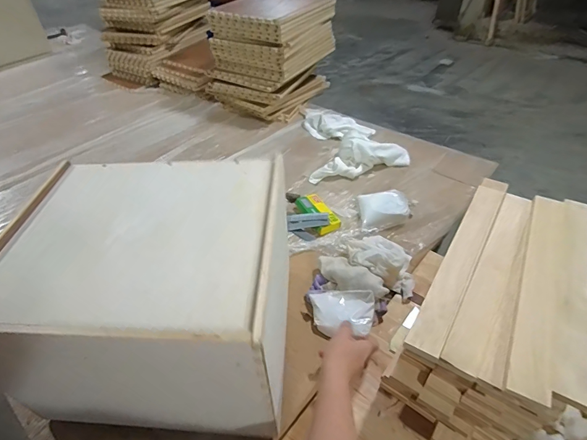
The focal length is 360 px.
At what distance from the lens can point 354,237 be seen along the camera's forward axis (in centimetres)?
84.0

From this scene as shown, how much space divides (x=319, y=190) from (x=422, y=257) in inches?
12.76

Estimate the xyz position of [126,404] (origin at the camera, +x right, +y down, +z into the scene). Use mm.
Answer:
(-252, 280, 508)

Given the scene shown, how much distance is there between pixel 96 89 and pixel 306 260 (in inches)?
50.46

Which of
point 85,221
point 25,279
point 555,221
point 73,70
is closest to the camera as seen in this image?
point 25,279

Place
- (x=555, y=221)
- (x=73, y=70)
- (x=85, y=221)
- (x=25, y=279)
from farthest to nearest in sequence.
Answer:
(x=73, y=70) > (x=555, y=221) > (x=85, y=221) > (x=25, y=279)

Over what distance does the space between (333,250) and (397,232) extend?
158mm

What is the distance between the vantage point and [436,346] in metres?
0.445

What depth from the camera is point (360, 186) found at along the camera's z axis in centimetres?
99.4

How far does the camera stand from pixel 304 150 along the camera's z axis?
44.09 inches

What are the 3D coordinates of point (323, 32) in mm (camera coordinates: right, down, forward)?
(94, -627, 1256)

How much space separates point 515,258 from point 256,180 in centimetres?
39.1

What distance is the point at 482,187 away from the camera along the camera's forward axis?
2.213ft

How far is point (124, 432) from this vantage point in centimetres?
53.1

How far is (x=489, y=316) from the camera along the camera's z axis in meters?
0.482

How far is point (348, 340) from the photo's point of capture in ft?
1.815

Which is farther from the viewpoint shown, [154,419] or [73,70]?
[73,70]

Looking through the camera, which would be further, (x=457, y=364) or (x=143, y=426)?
(x=143, y=426)

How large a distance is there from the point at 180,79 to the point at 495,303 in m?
1.308

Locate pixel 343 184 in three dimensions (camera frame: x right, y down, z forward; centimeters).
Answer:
(13.1, -9.3, 99.8)

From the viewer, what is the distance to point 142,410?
51.2 cm

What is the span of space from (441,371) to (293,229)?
0.468 meters

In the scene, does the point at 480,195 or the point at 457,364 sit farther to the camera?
the point at 480,195
